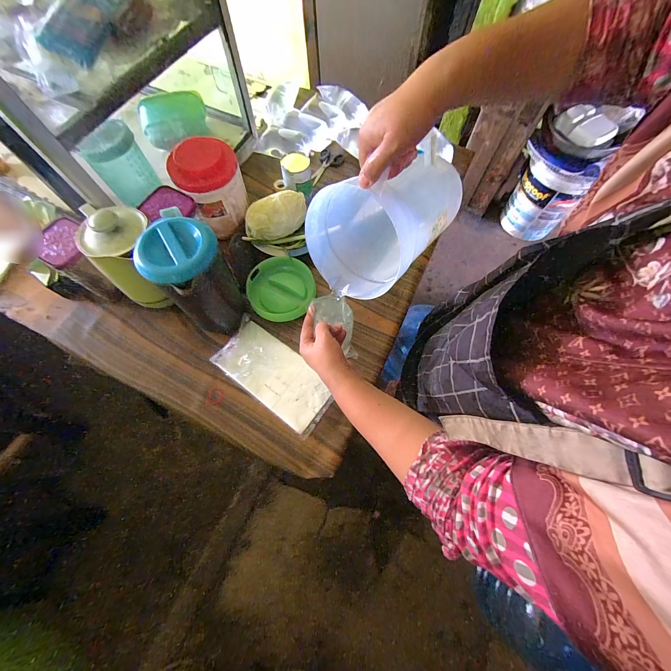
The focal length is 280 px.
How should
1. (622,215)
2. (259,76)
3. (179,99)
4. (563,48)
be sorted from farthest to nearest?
(259,76) → (179,99) → (563,48) → (622,215)

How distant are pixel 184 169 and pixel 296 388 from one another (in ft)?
1.690

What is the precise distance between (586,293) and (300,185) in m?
0.693

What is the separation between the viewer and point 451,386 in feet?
1.026

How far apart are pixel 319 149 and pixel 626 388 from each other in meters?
0.941

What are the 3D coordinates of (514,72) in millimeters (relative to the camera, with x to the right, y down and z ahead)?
(169, -249, 267)

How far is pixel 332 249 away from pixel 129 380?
1.651 ft

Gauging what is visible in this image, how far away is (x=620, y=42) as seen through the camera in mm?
241

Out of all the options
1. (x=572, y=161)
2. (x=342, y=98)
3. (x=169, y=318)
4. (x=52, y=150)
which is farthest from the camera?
(x=572, y=161)

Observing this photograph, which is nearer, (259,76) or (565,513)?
(565,513)

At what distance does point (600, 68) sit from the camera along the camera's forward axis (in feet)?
0.838

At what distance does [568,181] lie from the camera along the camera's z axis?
3.954 ft

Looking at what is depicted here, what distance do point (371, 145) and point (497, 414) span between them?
0.929 ft

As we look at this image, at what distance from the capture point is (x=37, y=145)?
441 millimetres

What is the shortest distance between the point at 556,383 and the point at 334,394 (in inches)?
9.97

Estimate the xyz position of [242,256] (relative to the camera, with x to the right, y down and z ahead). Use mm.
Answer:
(-223, -189, 679)

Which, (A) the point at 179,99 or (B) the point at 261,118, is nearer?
(A) the point at 179,99

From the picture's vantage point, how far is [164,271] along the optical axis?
17.01 inches

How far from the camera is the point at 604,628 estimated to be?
143 mm

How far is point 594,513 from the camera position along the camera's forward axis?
0.158 metres

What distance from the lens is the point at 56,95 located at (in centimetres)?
47.9

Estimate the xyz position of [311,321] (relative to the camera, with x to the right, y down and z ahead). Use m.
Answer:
(-0.039, -0.022, 0.448)

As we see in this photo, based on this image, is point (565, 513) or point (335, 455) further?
point (335, 455)
